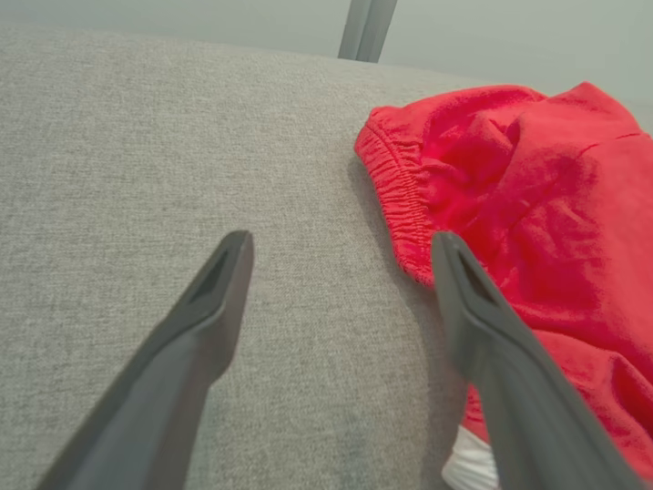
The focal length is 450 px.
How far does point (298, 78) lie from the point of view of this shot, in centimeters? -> 31.6 centimeters
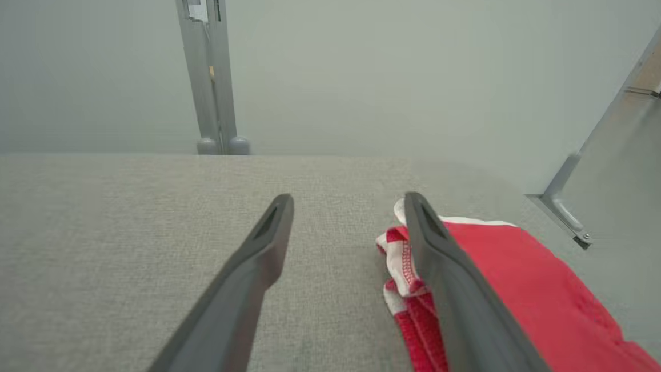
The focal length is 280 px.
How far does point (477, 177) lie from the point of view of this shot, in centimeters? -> 39.9 centimeters
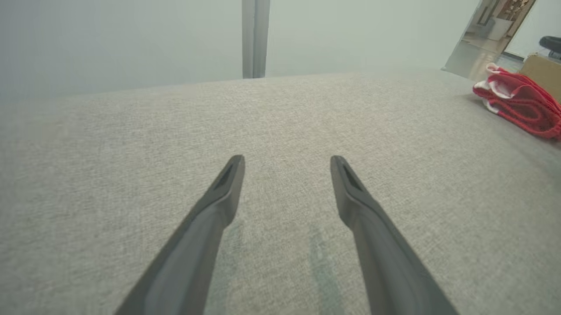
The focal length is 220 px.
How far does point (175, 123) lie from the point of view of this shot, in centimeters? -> 20.2 centimeters
